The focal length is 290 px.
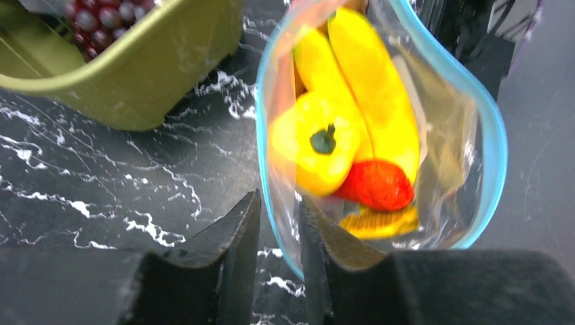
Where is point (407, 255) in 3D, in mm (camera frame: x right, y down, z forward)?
(15, 11, 35)

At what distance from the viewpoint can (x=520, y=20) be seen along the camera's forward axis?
0.437 metres

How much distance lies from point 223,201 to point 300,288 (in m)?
0.141

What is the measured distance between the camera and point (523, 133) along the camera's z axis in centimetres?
40.1

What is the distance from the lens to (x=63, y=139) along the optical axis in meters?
0.384

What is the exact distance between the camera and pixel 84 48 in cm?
32.3

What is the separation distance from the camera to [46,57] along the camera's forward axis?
38.6cm

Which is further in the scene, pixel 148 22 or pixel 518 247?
pixel 518 247

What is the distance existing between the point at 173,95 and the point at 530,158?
476 millimetres

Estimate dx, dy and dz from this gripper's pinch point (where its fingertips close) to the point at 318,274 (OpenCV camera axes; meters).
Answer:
(0.013, 0.014, -0.062)

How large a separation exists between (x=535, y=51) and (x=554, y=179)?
0.194 meters

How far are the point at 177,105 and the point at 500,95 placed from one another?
1.493ft

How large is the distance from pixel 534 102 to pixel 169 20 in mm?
485

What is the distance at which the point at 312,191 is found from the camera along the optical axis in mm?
220

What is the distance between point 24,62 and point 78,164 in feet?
0.428

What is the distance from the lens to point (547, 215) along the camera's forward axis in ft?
1.237

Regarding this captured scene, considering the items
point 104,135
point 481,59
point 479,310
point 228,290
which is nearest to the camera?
point 479,310

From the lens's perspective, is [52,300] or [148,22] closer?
[52,300]

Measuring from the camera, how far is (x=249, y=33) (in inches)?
16.76

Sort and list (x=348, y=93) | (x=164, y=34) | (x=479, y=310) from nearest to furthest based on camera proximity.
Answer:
(x=479, y=310) < (x=348, y=93) < (x=164, y=34)

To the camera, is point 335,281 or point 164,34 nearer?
point 335,281

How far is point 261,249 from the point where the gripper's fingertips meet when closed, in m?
0.227

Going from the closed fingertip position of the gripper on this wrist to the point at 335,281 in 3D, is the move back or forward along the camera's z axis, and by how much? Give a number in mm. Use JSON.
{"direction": "back", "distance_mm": 89}

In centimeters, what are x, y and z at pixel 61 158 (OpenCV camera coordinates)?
(-28.9, -0.9, 37.9)

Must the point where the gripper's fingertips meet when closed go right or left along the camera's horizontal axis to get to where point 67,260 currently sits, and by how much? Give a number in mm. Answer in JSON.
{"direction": "left", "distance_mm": 23}

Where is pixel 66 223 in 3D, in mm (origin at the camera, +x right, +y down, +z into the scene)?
(-268, 72, 361)
